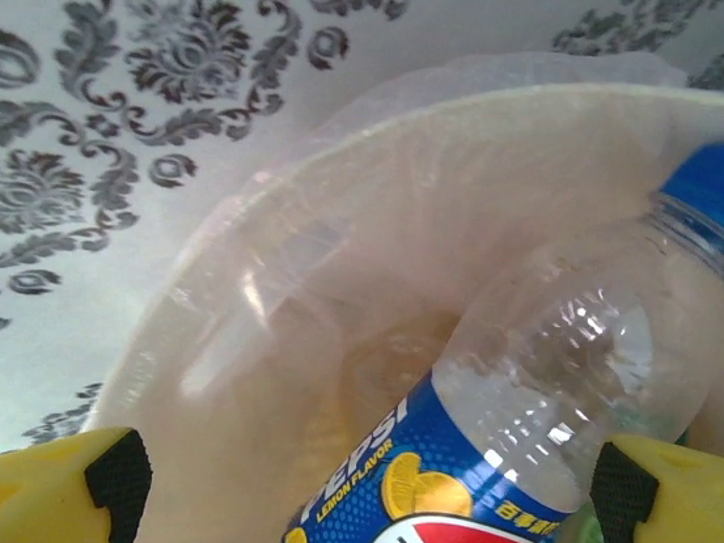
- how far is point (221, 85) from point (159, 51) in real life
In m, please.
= 0.021
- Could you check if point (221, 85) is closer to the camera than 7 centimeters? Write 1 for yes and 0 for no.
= 0
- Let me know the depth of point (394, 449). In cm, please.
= 13.7
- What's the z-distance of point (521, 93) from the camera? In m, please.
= 0.136
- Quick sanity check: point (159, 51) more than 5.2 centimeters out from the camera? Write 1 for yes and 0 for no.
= 1
